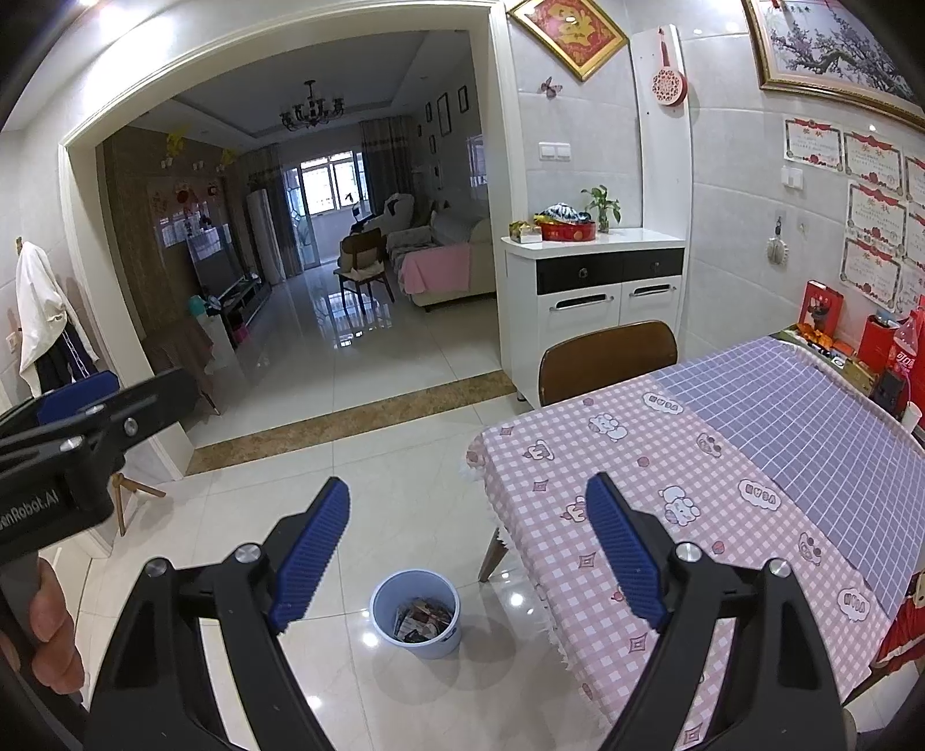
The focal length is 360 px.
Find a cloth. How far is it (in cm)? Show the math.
Location: (435, 270)
Opposite edges: (398, 271), (470, 266)
Size in pixels = √((470 - 398)² + (271 - 266)²) = 72 px
Real size ≈ 63.0 cm
Distance = focal length × real size / size in pixels = 360 × 63.0 / 72 = 315.0 cm
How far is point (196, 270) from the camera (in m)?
2.804
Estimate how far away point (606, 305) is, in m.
1.486
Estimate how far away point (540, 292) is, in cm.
136.8
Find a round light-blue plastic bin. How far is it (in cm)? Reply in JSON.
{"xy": [409, 585], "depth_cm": 93.2}
